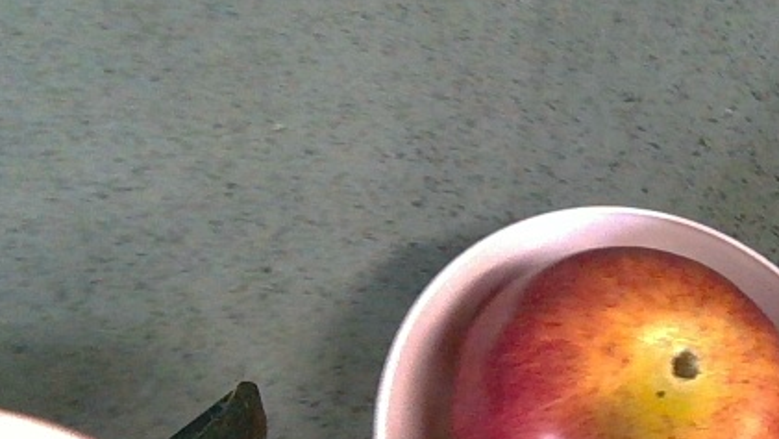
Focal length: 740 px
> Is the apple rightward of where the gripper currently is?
Yep.
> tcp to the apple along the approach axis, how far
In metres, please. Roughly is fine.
About 0.04 m.
